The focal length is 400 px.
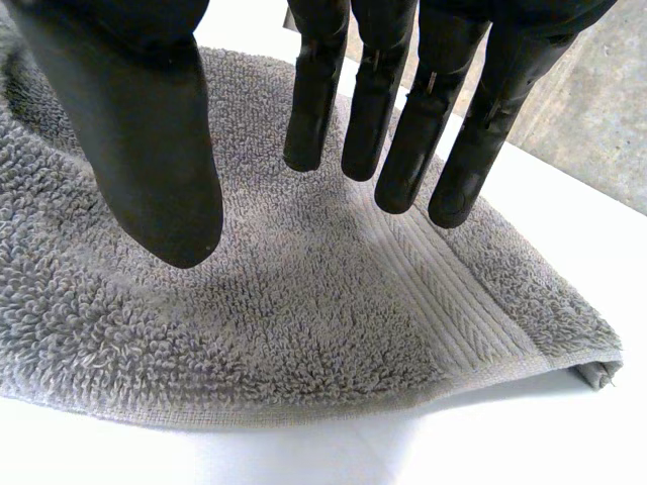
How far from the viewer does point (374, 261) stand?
6.90 inches

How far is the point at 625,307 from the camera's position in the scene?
0.258 m

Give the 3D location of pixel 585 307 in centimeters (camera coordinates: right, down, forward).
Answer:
(10.5, 2.7, 15.6)

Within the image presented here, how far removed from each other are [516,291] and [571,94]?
1.598ft

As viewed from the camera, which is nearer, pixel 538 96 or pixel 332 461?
pixel 332 461

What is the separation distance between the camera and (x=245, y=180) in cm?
18.9

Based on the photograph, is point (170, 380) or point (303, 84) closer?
point (170, 380)

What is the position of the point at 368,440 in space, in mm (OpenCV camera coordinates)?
(14, 60, 117)

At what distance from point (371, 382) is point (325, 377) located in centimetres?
1.6

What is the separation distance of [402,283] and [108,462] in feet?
0.387

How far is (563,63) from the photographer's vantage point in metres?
0.521

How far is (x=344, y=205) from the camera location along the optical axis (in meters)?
0.198

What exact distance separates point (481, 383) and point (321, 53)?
130 millimetres

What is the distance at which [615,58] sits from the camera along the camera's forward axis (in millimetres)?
483

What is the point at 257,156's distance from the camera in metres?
0.196

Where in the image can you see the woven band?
[445,303]

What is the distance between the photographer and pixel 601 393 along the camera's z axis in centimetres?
16.9

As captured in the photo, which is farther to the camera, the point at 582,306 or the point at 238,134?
the point at 238,134
